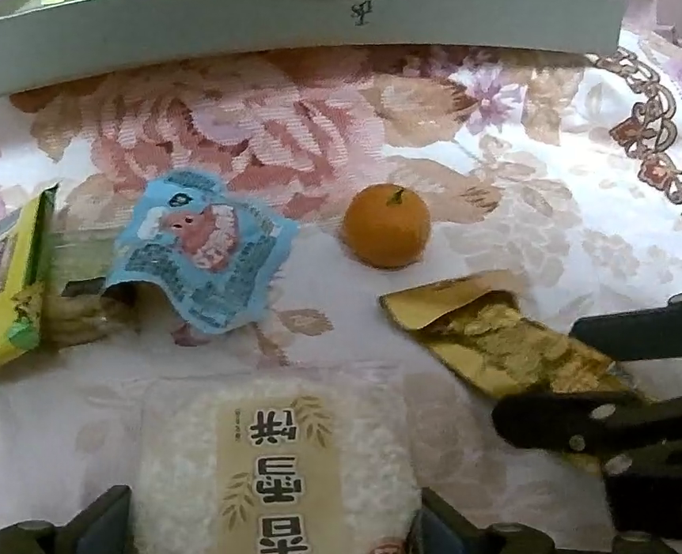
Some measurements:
Could you figure out which of point [255, 322] and the floral quilt @ [542, 146] is farther away?
the floral quilt @ [542, 146]
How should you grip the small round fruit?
Gently, without squeezing it
Along the camera's optical axis, how much farther is point [146, 216] than point [29, 362]?
approx. 36 mm
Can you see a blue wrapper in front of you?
Yes, there is a crinkled blue wrapper on the left.
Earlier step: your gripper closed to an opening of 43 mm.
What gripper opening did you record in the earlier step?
43 mm
I need to know if point [294, 200] is closer than 460 mm to the camera. (Y/N)
Y
Which one is less deep in the scene, the rice cake @ [278, 510] or the grey box @ [289, 32]?
the rice cake
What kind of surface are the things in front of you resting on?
They are resting on a pale cloth with a floral pattern.
